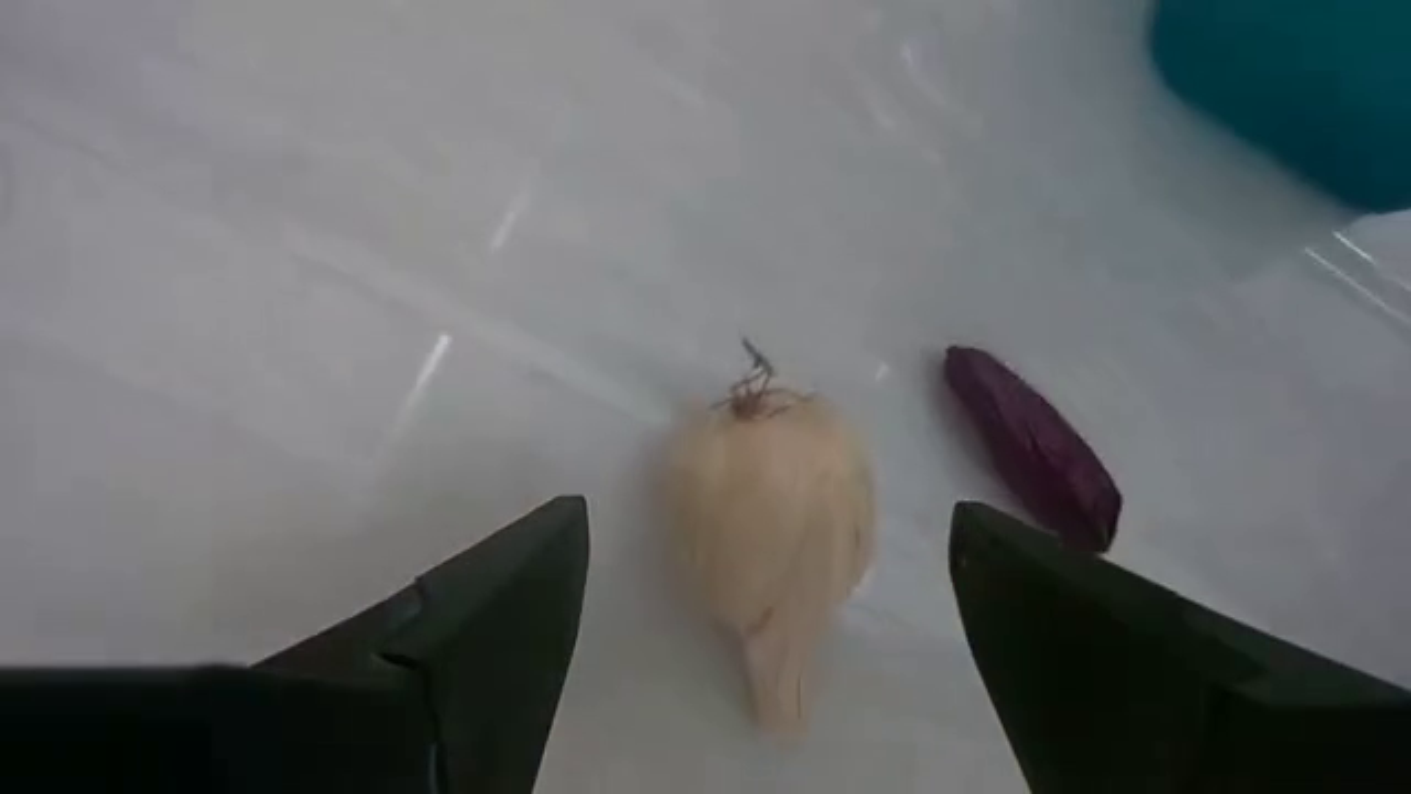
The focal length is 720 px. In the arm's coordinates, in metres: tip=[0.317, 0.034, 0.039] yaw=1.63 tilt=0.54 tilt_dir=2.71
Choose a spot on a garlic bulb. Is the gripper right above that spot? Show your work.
Garlic bulb: pixel (770, 530)
Where the gripper would land: (749, 517)
Offset right in the image ≈ 0.003 m
Offset up in the image ≈ -0.002 m
Image right, in the arm's axes = (cos(yaw), sin(yaw)) = (cos(1.63), sin(1.63)) = (-0.059, 0.998)
Image up, in the arm's axes = (-sin(yaw), cos(yaw)) = (-0.998, -0.059)
Move = offset right × image right + offset up × image up = 0.003 × (-0.059, 0.998) + (-0.002) × (-0.998, -0.059) = (0.002, 0.003) m
Goal = tip + move = (0.317, 0.034) + (0.002, 0.003) = (0.319, 0.037) m
Distance to move = √(0.002² + 0.003²) = 0.004 m
Lined up (within 0.02 m)? 0.004 < 0.02, so yes
